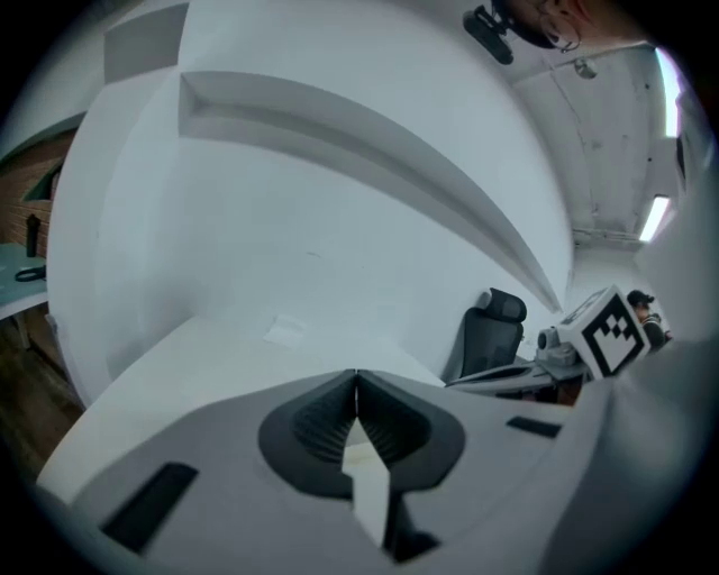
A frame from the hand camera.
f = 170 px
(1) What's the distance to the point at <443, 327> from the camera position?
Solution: 81.3 cm
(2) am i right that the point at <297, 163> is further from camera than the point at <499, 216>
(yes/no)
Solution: no
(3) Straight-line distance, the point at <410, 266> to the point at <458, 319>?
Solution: 47.7 cm
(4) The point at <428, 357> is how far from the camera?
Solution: 82.1 cm
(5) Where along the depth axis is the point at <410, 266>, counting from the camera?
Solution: 66.1 cm
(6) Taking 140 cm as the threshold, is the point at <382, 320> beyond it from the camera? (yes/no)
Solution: no
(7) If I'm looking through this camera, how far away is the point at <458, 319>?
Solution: 85.5 cm
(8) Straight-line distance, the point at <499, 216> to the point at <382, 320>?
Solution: 77.2 cm
